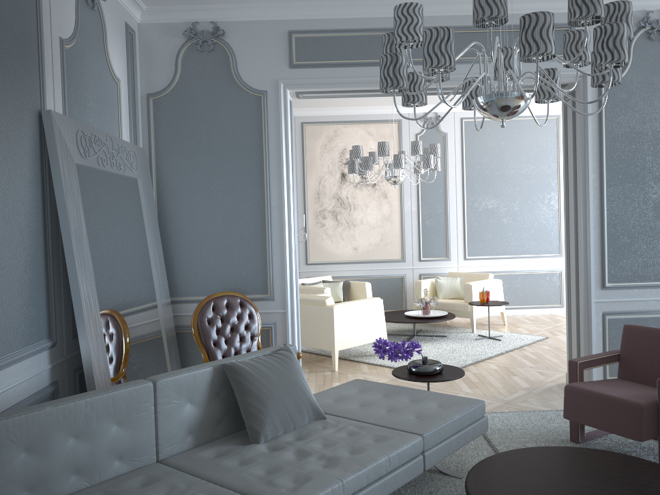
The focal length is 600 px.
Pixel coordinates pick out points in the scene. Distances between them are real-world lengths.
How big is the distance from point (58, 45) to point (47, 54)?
14 centimetres

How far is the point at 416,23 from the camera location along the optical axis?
2.23 meters

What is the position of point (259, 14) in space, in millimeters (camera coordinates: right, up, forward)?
(-481, 1587, 4112)

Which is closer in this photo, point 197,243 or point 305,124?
point 197,243

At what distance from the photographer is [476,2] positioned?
2.03 m

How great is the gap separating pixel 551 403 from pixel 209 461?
105 inches

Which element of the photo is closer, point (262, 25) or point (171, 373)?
point (171, 373)

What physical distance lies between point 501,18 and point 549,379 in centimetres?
335

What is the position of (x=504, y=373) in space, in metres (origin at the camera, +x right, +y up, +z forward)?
(1.42, -1.02, 4.89)

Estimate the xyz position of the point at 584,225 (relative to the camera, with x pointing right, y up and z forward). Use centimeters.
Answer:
(178, 15, 419)

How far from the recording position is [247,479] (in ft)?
6.93

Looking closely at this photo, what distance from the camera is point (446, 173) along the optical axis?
779 cm

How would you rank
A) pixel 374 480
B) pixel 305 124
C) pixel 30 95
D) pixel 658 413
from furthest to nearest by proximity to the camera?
pixel 305 124, pixel 658 413, pixel 30 95, pixel 374 480

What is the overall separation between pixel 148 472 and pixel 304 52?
115 inches

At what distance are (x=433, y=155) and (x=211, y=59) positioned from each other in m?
2.84

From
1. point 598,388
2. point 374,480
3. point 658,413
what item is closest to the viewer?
point 374,480

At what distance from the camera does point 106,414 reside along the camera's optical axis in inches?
85.3

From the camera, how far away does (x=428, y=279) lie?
7.28m

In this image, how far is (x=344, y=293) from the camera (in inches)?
286

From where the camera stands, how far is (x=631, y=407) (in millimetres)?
2878

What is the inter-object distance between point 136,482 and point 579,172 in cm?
346

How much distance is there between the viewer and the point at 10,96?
2.42 meters
